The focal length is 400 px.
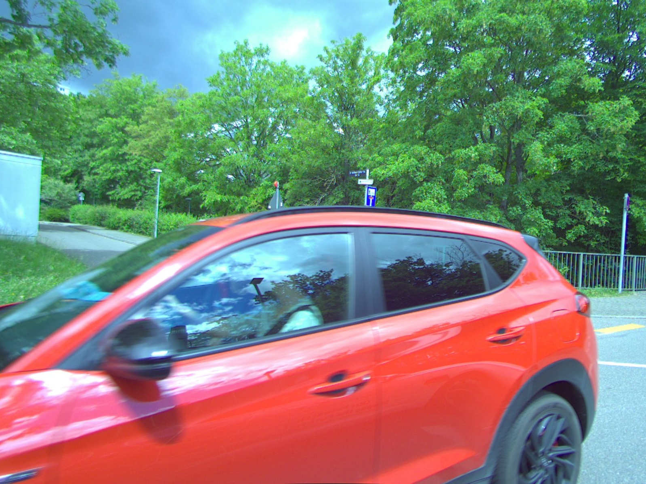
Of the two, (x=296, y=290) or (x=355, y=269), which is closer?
(x=355, y=269)

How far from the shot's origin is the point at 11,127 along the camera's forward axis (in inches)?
865

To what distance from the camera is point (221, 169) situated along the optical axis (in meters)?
26.7

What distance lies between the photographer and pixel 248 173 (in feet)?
105

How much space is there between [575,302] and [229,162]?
89.0 feet

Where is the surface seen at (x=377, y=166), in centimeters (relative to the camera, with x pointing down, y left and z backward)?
(-275, -210, -1509)

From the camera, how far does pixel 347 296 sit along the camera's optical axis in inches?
115

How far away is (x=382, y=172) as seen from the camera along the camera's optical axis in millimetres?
14632

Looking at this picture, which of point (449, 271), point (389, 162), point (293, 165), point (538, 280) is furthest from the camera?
point (293, 165)

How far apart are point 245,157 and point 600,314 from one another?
25.9m

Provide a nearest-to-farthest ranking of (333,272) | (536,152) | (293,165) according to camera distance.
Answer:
(333,272), (536,152), (293,165)

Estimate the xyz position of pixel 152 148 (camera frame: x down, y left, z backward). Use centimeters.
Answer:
(-869, 1636, -3891)

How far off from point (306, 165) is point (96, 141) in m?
42.5

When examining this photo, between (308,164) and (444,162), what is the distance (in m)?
11.7

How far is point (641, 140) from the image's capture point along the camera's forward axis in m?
13.0

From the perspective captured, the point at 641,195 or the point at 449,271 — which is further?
the point at 641,195

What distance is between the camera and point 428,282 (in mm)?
1933

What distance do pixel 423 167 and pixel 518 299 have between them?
1392 centimetres

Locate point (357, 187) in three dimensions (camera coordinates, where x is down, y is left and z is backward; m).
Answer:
(-2.96, -1.98, -22.61)

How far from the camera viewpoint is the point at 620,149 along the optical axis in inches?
525

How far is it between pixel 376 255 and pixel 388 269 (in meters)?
0.14

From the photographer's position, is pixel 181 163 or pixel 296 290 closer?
pixel 296 290

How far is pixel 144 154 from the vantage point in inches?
1813
